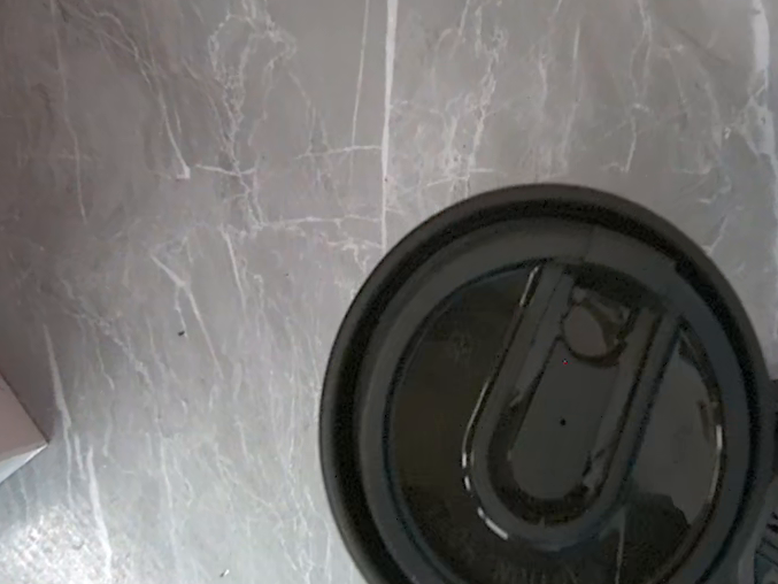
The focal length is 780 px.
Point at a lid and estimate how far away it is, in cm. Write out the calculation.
Pixel: (542, 429)
Opposite edges: (320, 441), (769, 415)
Span in pixels = √((769 - 320)² + (441 - 415)²) = 450 px
True span ≈ 8.5 cm
Distance from the camera = focal length · true span / span in pixels = 780 · 8.5 / 450 = 14.7 cm
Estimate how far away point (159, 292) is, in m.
0.259
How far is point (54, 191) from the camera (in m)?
0.259
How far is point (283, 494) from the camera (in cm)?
25.9
